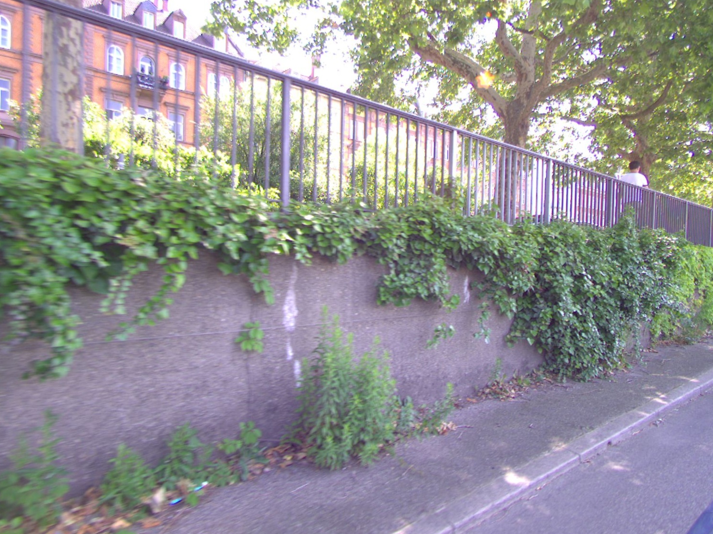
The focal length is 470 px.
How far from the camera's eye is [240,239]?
2.97 meters

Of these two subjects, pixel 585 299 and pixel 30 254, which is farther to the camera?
pixel 585 299

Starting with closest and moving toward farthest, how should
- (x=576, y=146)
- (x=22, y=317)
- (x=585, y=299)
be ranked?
(x=22, y=317) → (x=585, y=299) → (x=576, y=146)

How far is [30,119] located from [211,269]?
47.7 inches

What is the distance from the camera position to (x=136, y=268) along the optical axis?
2469 millimetres

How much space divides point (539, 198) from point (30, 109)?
531 centimetres

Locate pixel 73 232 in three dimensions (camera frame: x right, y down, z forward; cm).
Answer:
(-145, -17, 241)

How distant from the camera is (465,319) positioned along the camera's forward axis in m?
4.73

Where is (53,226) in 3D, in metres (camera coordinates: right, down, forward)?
(-1.50, -0.19, 2.34)

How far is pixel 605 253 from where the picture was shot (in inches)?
232

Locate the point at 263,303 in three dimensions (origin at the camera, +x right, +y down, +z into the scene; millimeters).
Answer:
(-631, 237, 3229)

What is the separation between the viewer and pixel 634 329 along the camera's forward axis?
635 centimetres

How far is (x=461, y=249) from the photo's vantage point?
14.8 ft

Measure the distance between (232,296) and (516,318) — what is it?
11.2 feet

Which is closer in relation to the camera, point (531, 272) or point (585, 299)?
point (531, 272)

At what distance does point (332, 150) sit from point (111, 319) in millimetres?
1985

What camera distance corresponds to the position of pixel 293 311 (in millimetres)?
3382

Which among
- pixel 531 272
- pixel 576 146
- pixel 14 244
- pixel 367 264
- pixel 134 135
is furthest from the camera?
pixel 576 146

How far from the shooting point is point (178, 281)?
8.57 feet

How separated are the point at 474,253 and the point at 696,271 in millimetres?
7700

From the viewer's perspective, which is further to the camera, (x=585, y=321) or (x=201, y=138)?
(x=585, y=321)

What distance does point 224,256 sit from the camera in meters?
3.00

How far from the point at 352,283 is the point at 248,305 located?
0.91 meters
